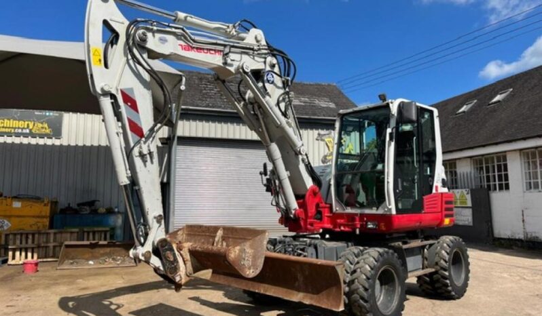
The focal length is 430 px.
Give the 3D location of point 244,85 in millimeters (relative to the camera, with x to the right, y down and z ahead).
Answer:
(-390, -1088, 6371)

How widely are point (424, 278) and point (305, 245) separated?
8.84 feet

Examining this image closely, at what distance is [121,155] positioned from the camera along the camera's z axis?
15.9ft

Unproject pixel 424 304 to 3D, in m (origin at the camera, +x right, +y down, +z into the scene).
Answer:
(2.54, 2.43, 7.06)

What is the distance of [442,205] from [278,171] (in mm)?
3038

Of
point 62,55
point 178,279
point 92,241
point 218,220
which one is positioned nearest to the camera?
point 178,279

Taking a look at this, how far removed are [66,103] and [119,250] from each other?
4326mm

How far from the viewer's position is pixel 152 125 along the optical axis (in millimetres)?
5082

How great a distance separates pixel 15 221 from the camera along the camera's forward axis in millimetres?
11305

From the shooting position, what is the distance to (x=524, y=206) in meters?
13.5

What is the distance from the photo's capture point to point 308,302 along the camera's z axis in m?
5.23

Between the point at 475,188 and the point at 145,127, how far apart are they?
13.6 meters

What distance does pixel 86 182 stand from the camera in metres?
13.2

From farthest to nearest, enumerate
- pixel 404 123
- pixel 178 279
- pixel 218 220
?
pixel 218 220
pixel 404 123
pixel 178 279

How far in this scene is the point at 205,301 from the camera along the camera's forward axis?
7.20 metres

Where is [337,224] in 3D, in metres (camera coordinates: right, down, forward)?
(1.06, 1.06, 6.85)

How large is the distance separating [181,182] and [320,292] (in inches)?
364

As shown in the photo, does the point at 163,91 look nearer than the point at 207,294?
Yes

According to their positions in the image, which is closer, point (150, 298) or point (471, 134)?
point (150, 298)

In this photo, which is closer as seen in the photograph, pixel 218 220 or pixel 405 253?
pixel 405 253

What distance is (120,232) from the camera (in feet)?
41.0

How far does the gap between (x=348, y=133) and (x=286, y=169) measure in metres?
1.29

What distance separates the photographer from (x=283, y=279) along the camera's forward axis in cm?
562
